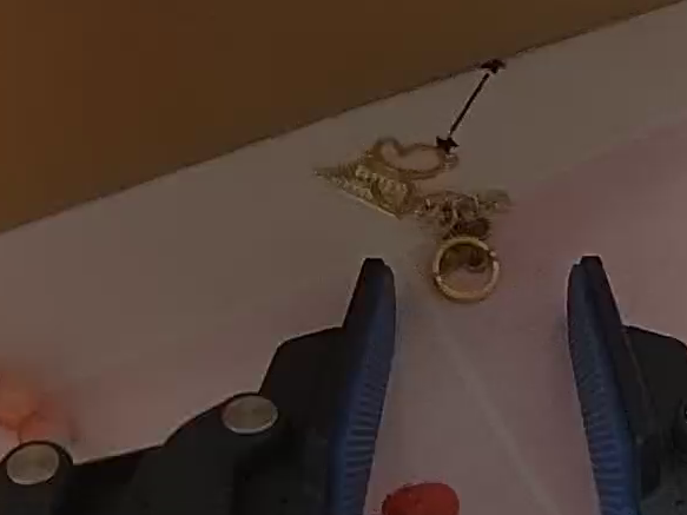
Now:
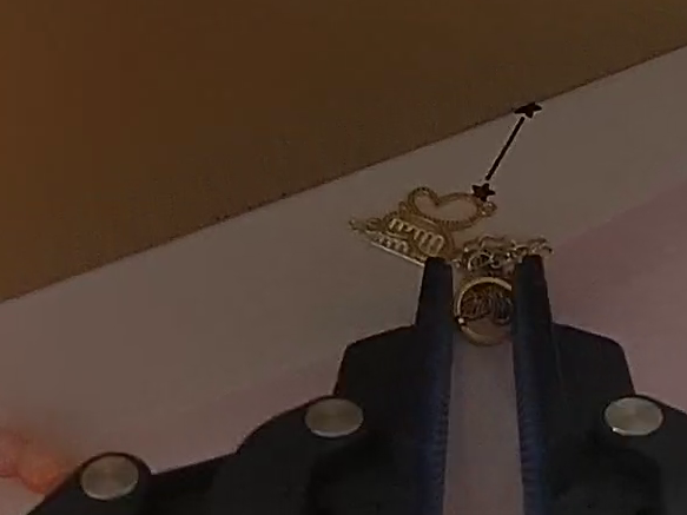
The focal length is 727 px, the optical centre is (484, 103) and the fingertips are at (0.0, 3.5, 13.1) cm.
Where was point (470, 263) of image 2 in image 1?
[432, 216]
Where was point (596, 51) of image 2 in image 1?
[564, 13]
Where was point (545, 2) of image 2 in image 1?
out of view
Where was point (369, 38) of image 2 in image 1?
out of view
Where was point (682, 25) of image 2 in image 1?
out of view
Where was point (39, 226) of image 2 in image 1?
[22, 168]
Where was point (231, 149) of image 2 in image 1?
[210, 95]
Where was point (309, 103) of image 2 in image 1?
[288, 52]
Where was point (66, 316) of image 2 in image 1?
[41, 257]
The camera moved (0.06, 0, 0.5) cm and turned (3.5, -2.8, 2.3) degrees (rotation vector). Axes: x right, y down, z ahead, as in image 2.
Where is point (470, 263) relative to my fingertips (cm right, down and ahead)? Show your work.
Same point in image 1: (432, 216)
Lens distortion: small
Corrected for the turn = (432, 216) rotated by (-3.5, 2.8, -2.3) degrees = (473, 263)
Disparity in x = 473 − 470 = 3 px, too small to triangulate
Depth ≈ 13.6 cm
Right of the camera = (x − centre x) × depth ÷ focal length = (470 − 484) × 13.6 ÷ 727 = -0.3 cm
Down from the camera = (y − centre y) × depth ÷ focal length = (263 − 103) × 13.6 ÷ 727 = 3.0 cm
From the fingertips = (right, down, depth) − fingertips = (-0.3, 3.0, 13.6) − (0.0, 3.5, 13.1) = (-0.3, -0.5, 0.5) cm
Between the fingers? maybe
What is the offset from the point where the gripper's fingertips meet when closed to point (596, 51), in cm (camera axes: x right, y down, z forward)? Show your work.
Same point in image 1: (564, 13)
Lens distortion: small
Corrected for the turn = (564, 13) rotated by (-3.5, 2.8, -2.3) degrees = (597, 54)
Disparity in y = 54 − 51 = 3 px, too small to triangulate
Depth ≈ 16.1 cm
Right of the camera = (x − centre x) × depth ÷ focal length = (596 − 484) × 16.1 ÷ 727 = 2.5 cm
Down from the camera = (y − centre y) × depth ÷ focal length = (51 − 103) × 16.1 ÷ 727 = -1.2 cm
From the fingertips = (right, down, depth) − fingertips = (2.5, -1.2, 16.1) − (0.0, 3.5, 13.1) = (2.5, -4.7, 3.0) cm
Between the fingers? no
